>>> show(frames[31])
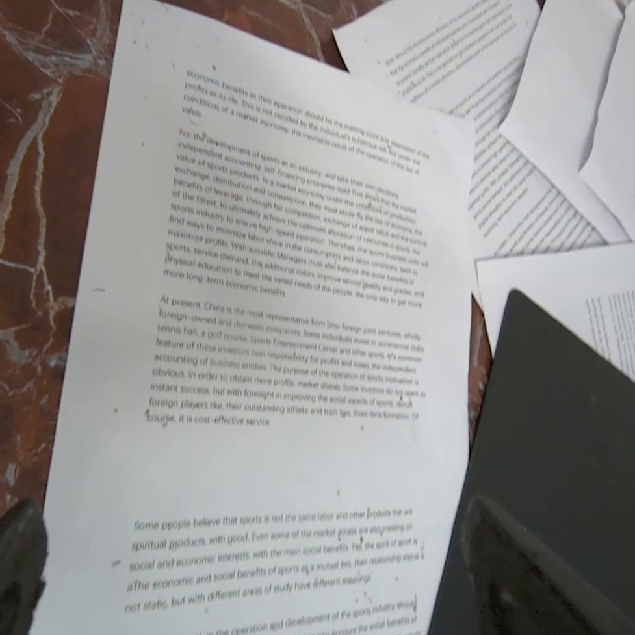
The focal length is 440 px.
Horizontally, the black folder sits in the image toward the right.
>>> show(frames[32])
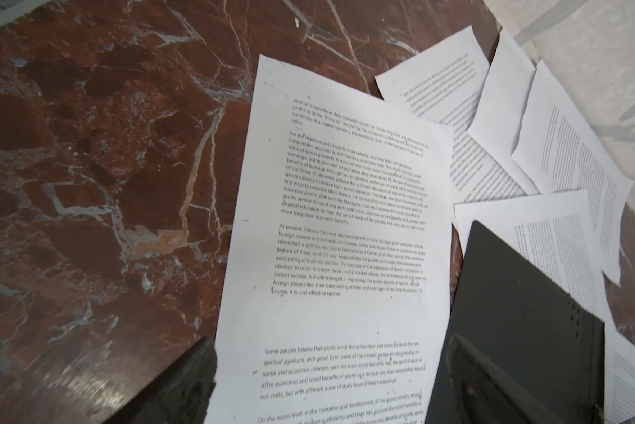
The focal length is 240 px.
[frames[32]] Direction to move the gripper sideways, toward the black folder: right.
